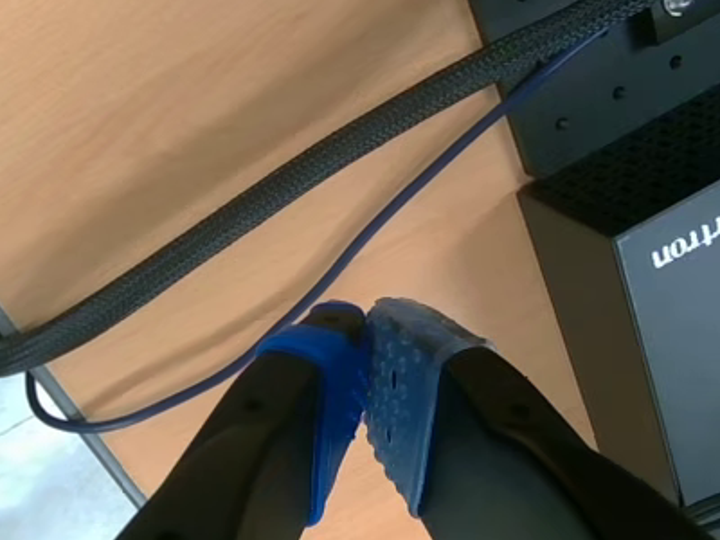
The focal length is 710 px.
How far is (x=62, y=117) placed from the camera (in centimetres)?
27.5

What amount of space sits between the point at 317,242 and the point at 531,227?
10.4 cm

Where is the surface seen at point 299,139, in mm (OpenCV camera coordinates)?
(-26, -56, 305)

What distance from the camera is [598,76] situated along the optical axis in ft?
1.079

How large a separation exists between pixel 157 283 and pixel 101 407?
7.7 cm

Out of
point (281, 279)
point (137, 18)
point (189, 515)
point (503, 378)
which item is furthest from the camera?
point (281, 279)

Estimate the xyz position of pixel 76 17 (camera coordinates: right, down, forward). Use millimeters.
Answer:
(-108, -96, 265)

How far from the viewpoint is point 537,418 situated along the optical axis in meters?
0.090

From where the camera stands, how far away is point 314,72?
11.75 inches

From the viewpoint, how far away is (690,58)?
1.111 ft

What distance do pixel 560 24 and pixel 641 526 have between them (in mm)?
237

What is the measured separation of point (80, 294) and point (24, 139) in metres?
0.068

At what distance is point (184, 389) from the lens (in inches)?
12.81

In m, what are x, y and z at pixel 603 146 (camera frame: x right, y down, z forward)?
(0.113, -0.057, 0.342)

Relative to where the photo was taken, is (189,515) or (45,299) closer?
(189,515)

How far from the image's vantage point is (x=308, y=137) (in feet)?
1.004

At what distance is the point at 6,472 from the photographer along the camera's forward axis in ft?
3.531

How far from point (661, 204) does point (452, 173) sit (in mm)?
91

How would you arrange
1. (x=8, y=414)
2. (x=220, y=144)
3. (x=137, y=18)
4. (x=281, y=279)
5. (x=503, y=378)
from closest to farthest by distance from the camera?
1. (x=503, y=378)
2. (x=137, y=18)
3. (x=220, y=144)
4. (x=281, y=279)
5. (x=8, y=414)

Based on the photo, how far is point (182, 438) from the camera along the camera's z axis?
33.5 cm

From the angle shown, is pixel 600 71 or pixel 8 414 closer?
pixel 600 71

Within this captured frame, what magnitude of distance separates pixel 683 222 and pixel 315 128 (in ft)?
0.493

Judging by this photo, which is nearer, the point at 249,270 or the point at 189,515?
the point at 189,515
